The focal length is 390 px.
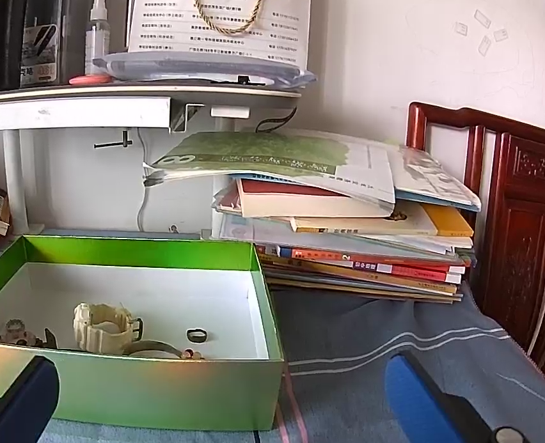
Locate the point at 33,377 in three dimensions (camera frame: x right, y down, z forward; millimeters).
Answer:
(-60, 39, 80)

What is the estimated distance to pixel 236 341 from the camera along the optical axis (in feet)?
1.234

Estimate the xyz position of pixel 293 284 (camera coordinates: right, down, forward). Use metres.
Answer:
(0.026, 0.073, 0.459)

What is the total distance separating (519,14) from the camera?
625 mm

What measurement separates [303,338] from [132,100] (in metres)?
0.281

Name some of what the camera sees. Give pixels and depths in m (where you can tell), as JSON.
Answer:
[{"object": "dark ring", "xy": [198, 335]}, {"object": "cream watch", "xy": [105, 329], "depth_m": 0.330}, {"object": "bead bracelet", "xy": [14, 330]}]

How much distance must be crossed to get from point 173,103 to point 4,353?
0.252 meters

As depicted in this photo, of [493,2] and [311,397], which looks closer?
[311,397]

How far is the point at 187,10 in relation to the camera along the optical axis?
0.453 m

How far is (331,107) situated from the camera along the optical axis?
25.58 inches

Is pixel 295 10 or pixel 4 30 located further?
pixel 295 10

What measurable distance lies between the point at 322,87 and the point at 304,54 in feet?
0.426

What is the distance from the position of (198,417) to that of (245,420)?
0.115ft

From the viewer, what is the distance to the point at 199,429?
261 millimetres

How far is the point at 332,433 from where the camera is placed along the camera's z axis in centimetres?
26.9

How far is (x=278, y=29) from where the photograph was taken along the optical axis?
0.485 meters

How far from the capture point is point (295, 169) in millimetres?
390
